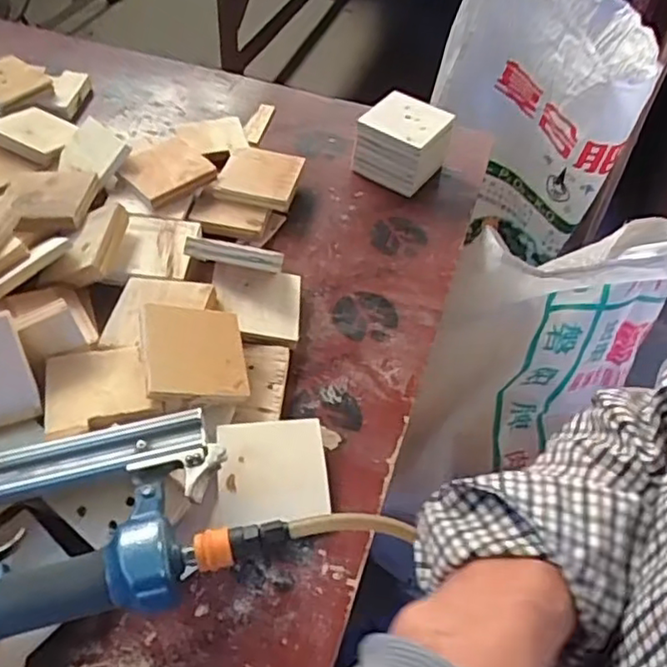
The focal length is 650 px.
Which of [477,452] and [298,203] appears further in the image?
[477,452]

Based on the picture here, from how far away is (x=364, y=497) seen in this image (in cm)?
56.0

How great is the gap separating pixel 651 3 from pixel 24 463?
1529 mm

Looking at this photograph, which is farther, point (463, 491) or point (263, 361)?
point (263, 361)

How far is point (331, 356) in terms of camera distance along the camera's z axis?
2.131 feet

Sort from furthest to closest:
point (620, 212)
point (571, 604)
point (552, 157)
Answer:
point (620, 212) > point (552, 157) > point (571, 604)

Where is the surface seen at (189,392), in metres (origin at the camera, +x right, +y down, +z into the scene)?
(-0.120, 0.049, 0.540)

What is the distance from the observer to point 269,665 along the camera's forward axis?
47.2cm

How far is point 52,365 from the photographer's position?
54.8cm

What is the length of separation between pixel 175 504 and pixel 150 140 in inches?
20.33

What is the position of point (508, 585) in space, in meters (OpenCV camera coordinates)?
(0.076, 0.110, 0.284)

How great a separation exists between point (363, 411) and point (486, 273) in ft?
0.888

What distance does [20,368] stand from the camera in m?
0.516

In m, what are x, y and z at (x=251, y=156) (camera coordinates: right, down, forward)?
(-0.099, -0.214, 0.783)

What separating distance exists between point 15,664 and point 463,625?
35.9 cm

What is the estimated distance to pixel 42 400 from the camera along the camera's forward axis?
20.98 inches

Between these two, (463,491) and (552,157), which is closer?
(463,491)

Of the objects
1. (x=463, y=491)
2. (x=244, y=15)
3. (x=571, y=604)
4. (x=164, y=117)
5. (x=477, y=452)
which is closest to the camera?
(x=571, y=604)

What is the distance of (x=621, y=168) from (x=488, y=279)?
0.829m

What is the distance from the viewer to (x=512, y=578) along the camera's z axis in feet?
0.949

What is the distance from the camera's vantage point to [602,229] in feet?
5.168

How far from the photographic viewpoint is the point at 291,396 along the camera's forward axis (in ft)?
2.015
